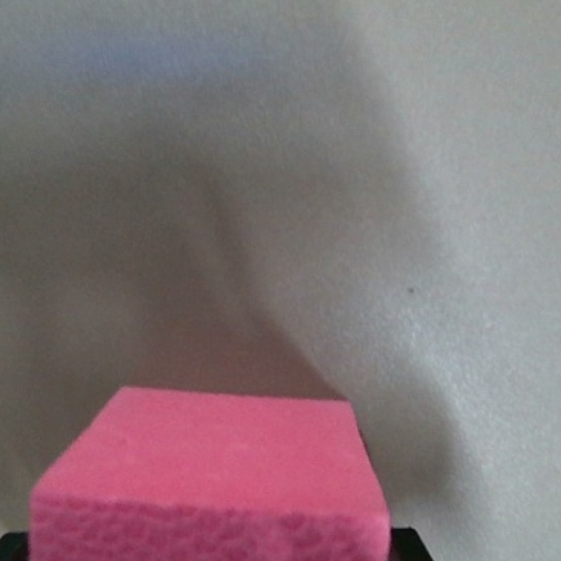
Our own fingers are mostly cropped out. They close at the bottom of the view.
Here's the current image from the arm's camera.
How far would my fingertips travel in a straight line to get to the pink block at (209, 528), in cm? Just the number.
7.5
